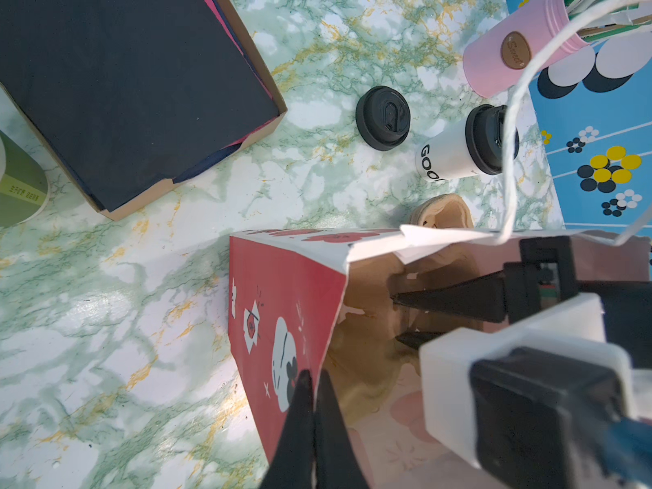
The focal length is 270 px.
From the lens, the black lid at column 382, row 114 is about 40.3cm away.
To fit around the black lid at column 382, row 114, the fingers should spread 8.7cm.
